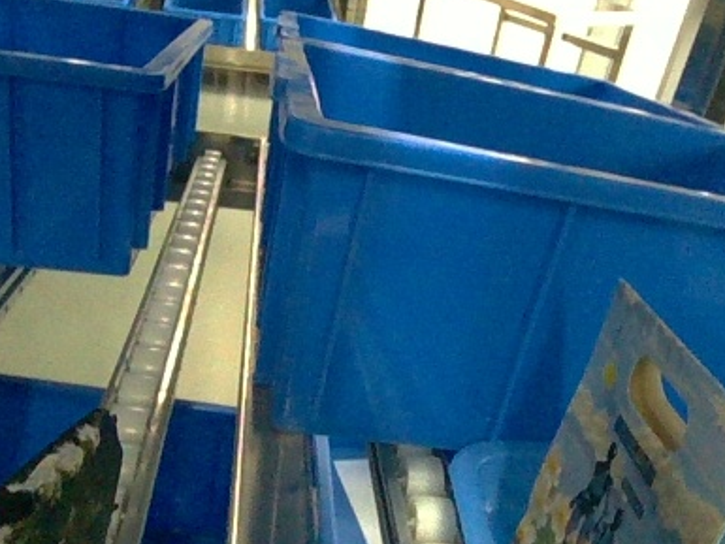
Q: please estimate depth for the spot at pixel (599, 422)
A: 31.6 cm
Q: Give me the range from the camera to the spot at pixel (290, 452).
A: 40.3 cm
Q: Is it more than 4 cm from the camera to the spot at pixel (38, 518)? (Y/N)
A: Y
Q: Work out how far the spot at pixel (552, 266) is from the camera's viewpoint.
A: 37.4 cm
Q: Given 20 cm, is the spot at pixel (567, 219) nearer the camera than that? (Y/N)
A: N
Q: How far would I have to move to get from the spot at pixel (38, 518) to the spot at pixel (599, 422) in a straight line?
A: 27.5 cm
